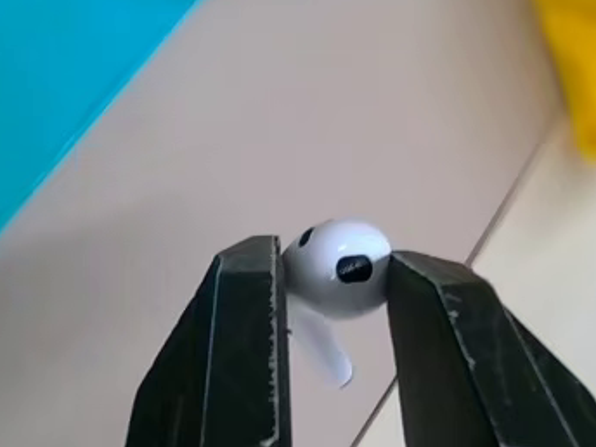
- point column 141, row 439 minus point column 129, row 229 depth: -116 millimetres
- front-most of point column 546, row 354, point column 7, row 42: Point column 546, row 354
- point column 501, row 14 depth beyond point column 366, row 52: 46 millimetres
